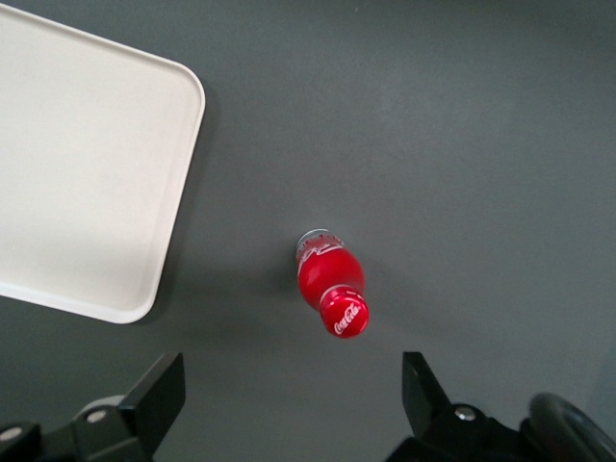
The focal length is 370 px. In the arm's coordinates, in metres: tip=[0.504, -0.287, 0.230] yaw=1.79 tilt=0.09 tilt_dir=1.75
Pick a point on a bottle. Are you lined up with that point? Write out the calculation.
Bottle: at (332, 285)
Where the gripper would land: (284, 254)
Error right in the picture: about 0.029 m
Error up in the picture: about 0.010 m, ignoring height (the point only appears below the landing spot because of the viewpoint)
Picture right, in the arm's axes = (cos(yaw), sin(yaw)) = (cos(1.79), sin(1.79)) = (-0.217, 0.976)
Picture up, in the arm's axes = (-sin(yaw), cos(yaw)) = (-0.976, -0.217)
Move = error right * picture right + error up * picture up = 0.029 * (-0.217, 0.976) + 0.010 * (-0.976, -0.217) = (-0.016, 0.026) m
Target = tip + move = (0.504, -0.287) + (-0.016, 0.026) = (0.488, -0.261) m
Distance to move = sqrt((-0.016)^2 + 0.026^2) = 0.031 m
Lined up (within 0.02 m)? 0.031 >= 0.02, so no
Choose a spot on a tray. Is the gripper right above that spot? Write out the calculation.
Tray: at (87, 164)
Where the gripper would land: (284, 254)
Error right in the picture: about -0.187 m
Error up in the picture: about 0.096 m
Picture right, in the arm's axes = (cos(yaw), sin(yaw)) = (cos(1.79), sin(1.79)) = (-0.217, 0.976)
Picture up, in the arm's axes = (-sin(yaw), cos(yaw)) = (-0.976, -0.217)
Move = error right * picture right + error up * picture up = -0.187 * (-0.217, 0.976) + 0.096 * (-0.976, -0.217) = (-0.053, -0.203) m
Target = tip + move = (0.504, -0.287) + (-0.053, -0.203) = (0.451, -0.490) m
Distance to move = sqrt((-0.053)^2 + (-0.203)^2) = 0.210 m
Lined up (within 0.02 m)? 0.210 >= 0.02, so no
